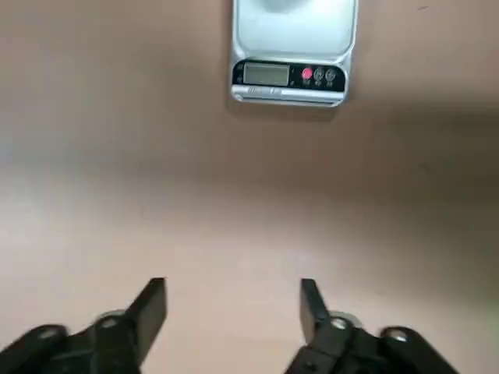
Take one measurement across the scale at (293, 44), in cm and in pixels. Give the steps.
Physical span ≈ 14.2 cm
Edge pixels: (231, 48), (351, 53)
Apparent span = √((351 − 231)² + (53 − 48)²) = 120 px
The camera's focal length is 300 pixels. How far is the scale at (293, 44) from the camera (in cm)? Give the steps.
Depth = focal length × physical span ÷ apparent span = 300 × 14.2 ÷ 120 = 35.5 cm
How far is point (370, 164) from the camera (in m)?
0.415
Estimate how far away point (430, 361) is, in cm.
8.4
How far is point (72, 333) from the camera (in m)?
0.448
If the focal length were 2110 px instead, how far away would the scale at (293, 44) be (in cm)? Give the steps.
Depth = focal length × physical span ÷ apparent span = 2110 × 14.2 ÷ 120 = 249.7 cm
